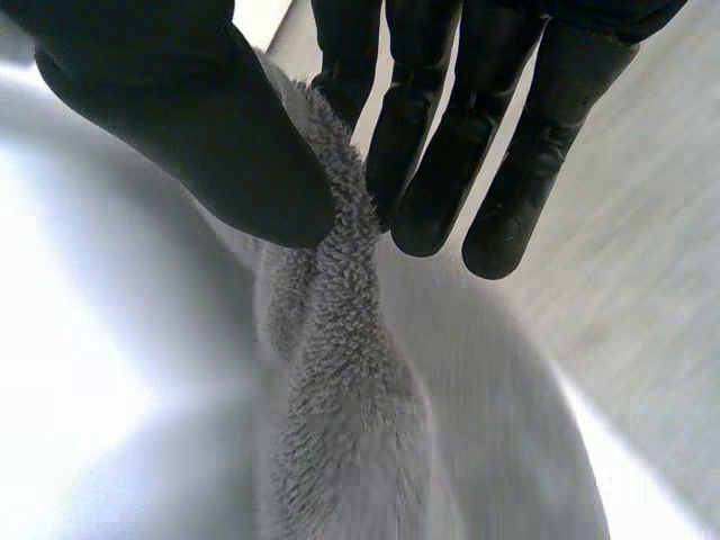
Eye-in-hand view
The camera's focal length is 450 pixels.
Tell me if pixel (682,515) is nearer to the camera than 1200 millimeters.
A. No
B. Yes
B. Yes
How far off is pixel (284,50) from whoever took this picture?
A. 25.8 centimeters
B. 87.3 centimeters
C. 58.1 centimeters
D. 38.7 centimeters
B. 87.3 centimeters
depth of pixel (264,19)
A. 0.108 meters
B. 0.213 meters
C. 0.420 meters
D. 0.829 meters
D. 0.829 meters
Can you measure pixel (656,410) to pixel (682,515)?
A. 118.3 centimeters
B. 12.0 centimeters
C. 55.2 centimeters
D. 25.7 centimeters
B. 12.0 centimeters
